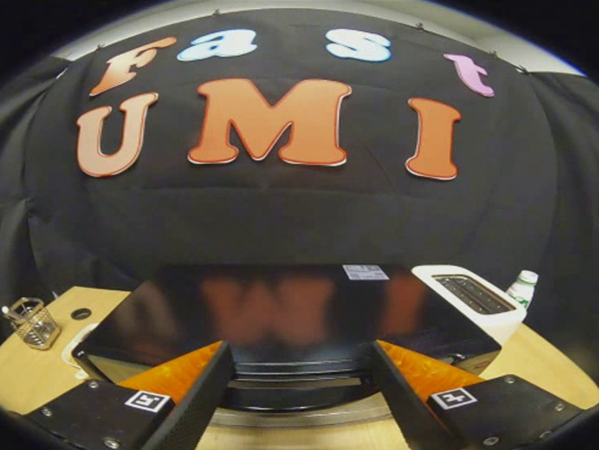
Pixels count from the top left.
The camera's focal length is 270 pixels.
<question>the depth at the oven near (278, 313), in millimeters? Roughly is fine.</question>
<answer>221 millimetres</answer>
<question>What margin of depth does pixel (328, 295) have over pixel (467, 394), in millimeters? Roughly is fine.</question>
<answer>199 millimetres</answer>
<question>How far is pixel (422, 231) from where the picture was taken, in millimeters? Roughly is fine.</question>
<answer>677 millimetres</answer>
